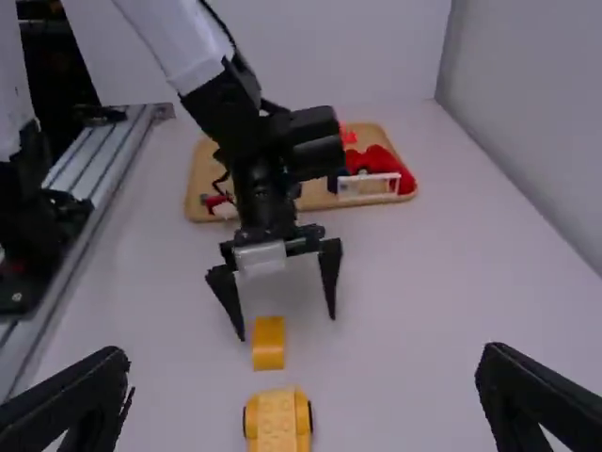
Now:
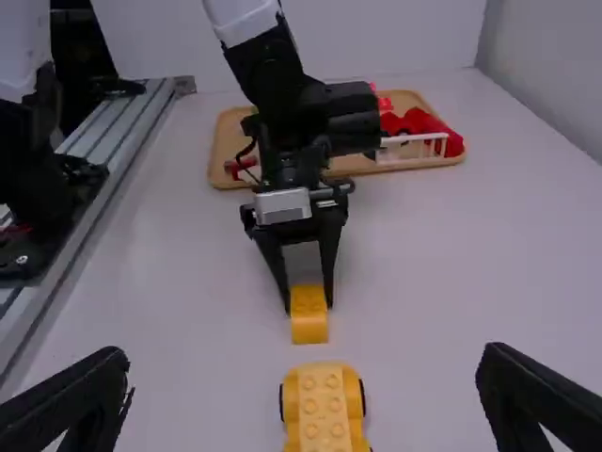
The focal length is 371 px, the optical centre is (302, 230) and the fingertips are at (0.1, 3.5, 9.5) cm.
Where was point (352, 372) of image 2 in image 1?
[302, 396]
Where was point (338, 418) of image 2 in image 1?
[288, 436]
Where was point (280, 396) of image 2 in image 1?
[243, 417]
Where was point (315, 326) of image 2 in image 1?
[273, 354]
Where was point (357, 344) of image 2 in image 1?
[310, 369]
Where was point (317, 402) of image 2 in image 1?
[272, 423]
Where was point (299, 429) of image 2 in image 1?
[257, 446]
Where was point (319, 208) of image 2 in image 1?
[291, 247]
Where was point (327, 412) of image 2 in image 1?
[280, 432]
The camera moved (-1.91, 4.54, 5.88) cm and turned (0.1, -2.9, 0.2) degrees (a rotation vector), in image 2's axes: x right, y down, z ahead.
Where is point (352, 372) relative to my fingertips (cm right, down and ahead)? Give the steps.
In image 1: (302, 396)
Lens distortion: small
With the camera's turn undone = (302, 396) rotated by (-0.1, 2.9, -0.2) degrees = (321, 397)
Shift in x = 321 - 352 = -31 px
Pixels from centre = 321 - 302 = 19 px
Depth = (focal length × move right - pixels from centre × move ahead) / shift = (371 × (-1.91) - 19 × 5.88) / (-31) = (-708.61 - 111.72) / (-31) = -820.33 / (-31) = 26.5 cm
Right of the camera = (x - centre x) × depth / focal length = (352 - 302) × 26.5 / 371 = 3.6 cm
Down from the camera = (y - centre y) × depth / focal length = (372 - 230) × 26.5 / 371 = 10.1 cm
Offset = (right, down, depth) - fingertips = (3.6, 10.1, 26.5) - (0.1, 3.5, 9.5) = (3.5, 6.6, 17.0) cm
Between the fingers? no
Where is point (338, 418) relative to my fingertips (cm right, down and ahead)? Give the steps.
In image 1: (288, 436)
Lens distortion: small
With the camera's turn undone = (288, 436) rotated by (-0.1, 2.9, -0.2) degrees = (308, 437)
Shift in x = 308 - 338 = -30 px
Pixels from centre = 308 - 302 = 6 px
Depth = (focal length × move right - pixels from centre × move ahead) / shift = (371 × (-1.91) - 6 × 5.88) / (-30) = (-708.61 - 35.28) / (-30) = -743.89 / (-30) = 24.8 cm
Right of the camera = (x - centre x) × depth / focal length = (338 - 302) × 24.8 / 371 = 2.4 cm
Down from the camera = (y - centre y) × depth / focal length = (418 - 230) × 24.8 / 371 = 12.6 cm
Offset = (right, down, depth) - fingertips = (2.4, 12.6, 24.8) - (0.1, 3.5, 9.5) = (2.3, 9.1, 15.3) cm
Between the fingers? no
